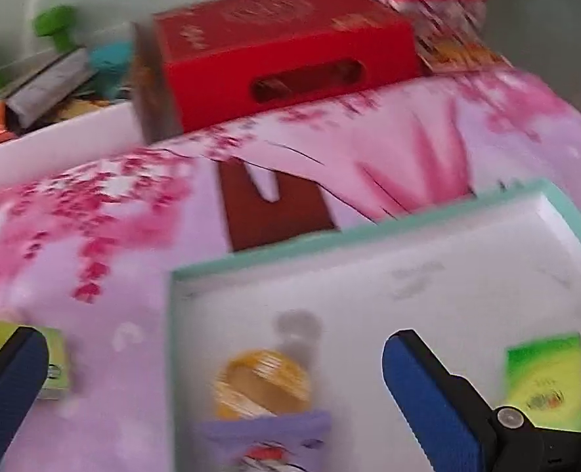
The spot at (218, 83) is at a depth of 43.8 cm.
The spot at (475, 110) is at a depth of 37.9 cm.
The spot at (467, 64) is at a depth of 52.9 cm.
